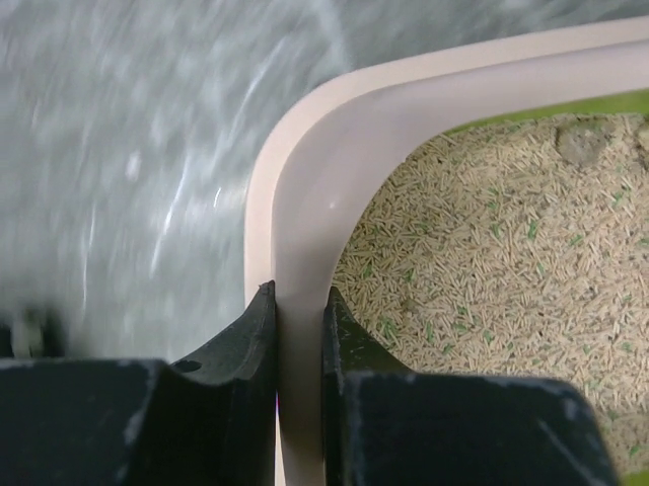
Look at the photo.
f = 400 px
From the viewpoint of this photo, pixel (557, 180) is 23.4 cm away.
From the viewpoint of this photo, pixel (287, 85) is 24.5 cm away.
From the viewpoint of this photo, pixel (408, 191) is 23.8 cm away.
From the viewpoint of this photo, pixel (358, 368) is 7.4 cm away.
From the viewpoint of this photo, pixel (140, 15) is 23.9 cm away.
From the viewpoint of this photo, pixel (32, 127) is 24.7 cm away.
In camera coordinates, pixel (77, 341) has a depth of 26.7 cm.
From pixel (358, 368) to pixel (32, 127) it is 27.5 cm.
